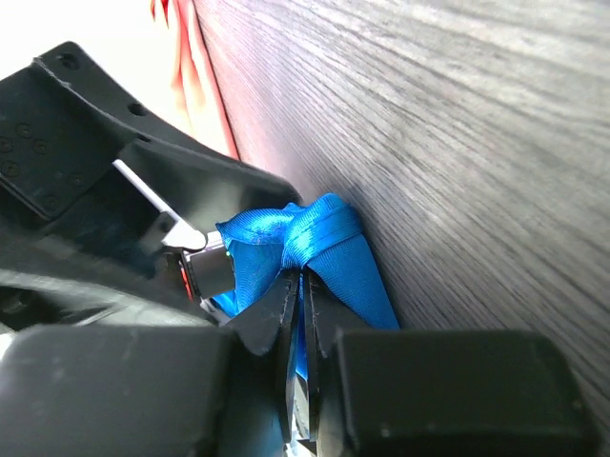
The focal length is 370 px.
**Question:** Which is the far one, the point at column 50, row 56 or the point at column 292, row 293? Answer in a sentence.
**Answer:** Of the point at column 50, row 56 and the point at column 292, row 293, the camera is farther from the point at column 50, row 56.

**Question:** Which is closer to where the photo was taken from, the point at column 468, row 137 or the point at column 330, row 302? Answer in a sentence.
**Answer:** Out of the point at column 468, row 137 and the point at column 330, row 302, closest to the camera is the point at column 468, row 137.

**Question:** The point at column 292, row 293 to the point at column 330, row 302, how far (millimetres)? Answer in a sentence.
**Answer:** Measured point to point, the point at column 292, row 293 and the point at column 330, row 302 are 13 millimetres apart.

